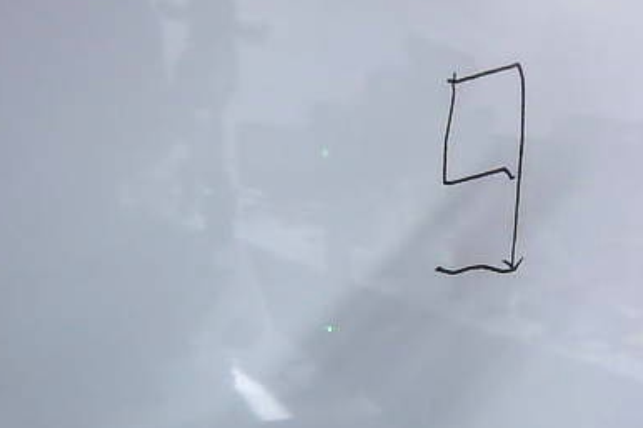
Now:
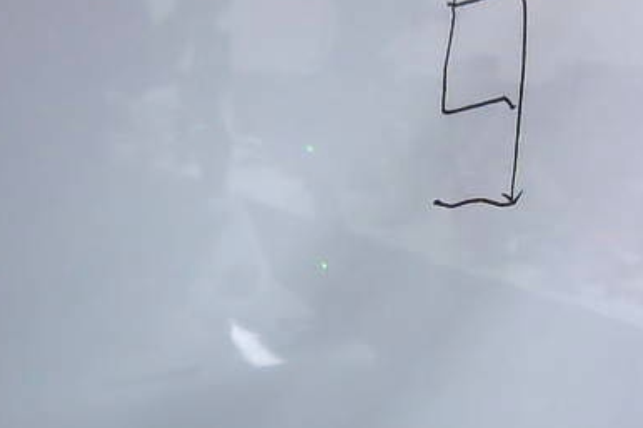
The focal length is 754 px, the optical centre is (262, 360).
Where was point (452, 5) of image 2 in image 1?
[452, 82]
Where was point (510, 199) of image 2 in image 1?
[511, 265]
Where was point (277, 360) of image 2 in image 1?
[283, 415]
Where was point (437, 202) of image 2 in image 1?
[439, 268]
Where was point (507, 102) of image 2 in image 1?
[506, 173]
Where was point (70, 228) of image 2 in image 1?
[85, 293]
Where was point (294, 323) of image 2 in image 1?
[301, 384]
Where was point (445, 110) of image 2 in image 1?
[446, 181]
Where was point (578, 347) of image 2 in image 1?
[582, 407]
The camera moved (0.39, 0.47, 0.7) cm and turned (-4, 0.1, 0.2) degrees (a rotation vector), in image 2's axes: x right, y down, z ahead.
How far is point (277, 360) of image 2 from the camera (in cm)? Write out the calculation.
In image 1: (283, 415)
Lens distortion: small
Without the rotation = (283, 415) rotated by (4, -0.1, -0.2) degrees = (282, 362)
Shift in x = 282 - 277 = 5 px, too small to triangulate
Depth by eye: about 48.0 cm
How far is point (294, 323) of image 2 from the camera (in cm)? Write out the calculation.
In image 1: (301, 384)
Lens distortion: small
Without the rotation = (301, 384) rotated by (4, -0.1, -0.2) degrees = (300, 331)
Shift in y = 331 - 323 = 8 px, too small to triangulate
Depth by eye: about 47.5 cm
